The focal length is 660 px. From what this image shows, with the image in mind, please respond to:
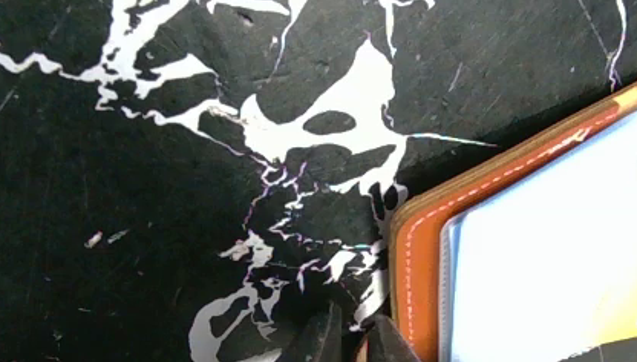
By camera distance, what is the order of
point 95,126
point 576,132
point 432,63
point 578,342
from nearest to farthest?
point 95,126 → point 432,63 → point 576,132 → point 578,342

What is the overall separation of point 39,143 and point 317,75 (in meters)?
0.04

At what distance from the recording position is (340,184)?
124 millimetres

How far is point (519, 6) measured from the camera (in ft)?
0.39

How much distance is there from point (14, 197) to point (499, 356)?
125 mm

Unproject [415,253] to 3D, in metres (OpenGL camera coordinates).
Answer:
(0.021, -0.015, -0.137)

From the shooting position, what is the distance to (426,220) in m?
0.13

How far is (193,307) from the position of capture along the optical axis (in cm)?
12.6

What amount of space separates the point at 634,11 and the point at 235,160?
8.6 cm

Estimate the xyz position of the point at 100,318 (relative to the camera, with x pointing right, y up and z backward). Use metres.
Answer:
(-0.038, -0.024, -0.118)

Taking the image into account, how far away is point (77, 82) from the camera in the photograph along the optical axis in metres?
0.09

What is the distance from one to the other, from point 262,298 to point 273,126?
0.04 meters

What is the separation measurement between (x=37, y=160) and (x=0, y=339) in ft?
0.12

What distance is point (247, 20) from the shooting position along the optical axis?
3.84 inches

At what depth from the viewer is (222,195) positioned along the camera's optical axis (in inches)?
4.48

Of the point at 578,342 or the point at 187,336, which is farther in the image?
the point at 578,342

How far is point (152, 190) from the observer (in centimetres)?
10.7

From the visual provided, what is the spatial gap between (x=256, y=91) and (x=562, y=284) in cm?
10.1

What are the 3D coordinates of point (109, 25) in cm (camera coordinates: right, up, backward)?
(-2.7, 2.0, -9.0)

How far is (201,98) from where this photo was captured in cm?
10.2

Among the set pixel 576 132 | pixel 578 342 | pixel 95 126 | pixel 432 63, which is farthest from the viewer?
pixel 578 342

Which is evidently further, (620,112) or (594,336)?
(594,336)
